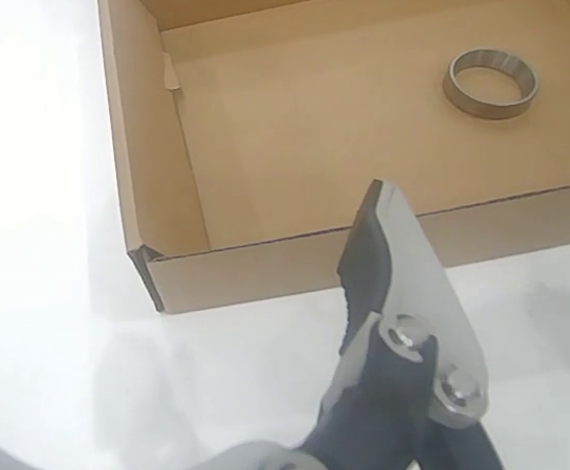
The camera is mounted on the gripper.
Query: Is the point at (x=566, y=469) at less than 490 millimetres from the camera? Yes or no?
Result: yes
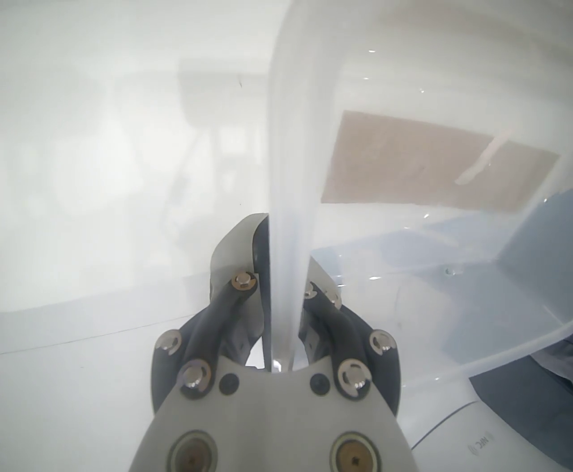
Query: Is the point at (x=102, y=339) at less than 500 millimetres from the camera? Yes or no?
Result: yes
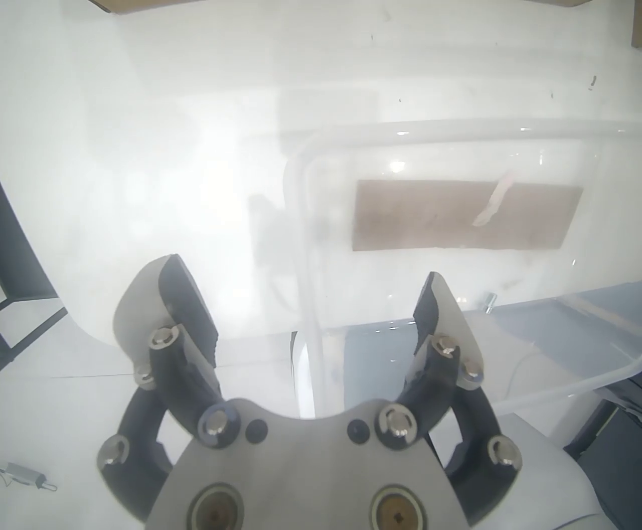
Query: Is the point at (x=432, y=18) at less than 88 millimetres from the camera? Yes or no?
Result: no
